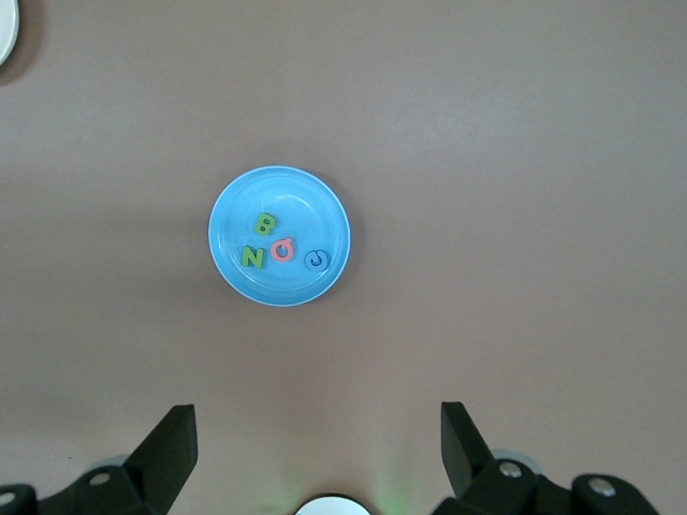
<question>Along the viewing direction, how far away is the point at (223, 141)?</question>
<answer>About 576 millimetres</answer>
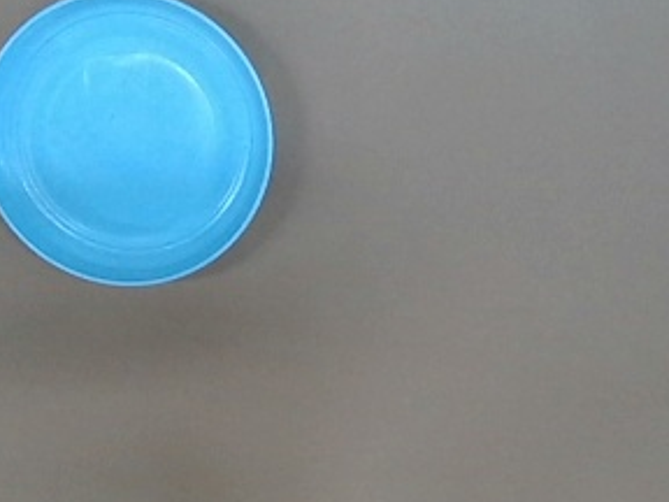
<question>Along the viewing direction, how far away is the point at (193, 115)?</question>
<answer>About 604 millimetres</answer>
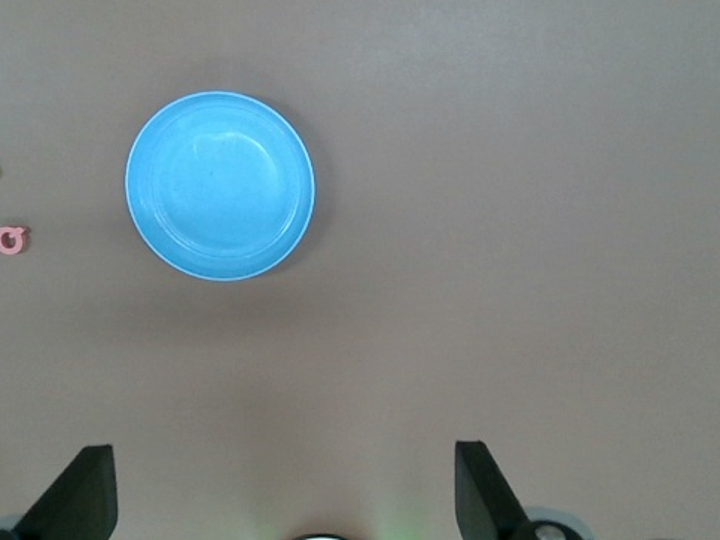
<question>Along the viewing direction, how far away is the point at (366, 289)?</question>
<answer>About 643 millimetres</answer>
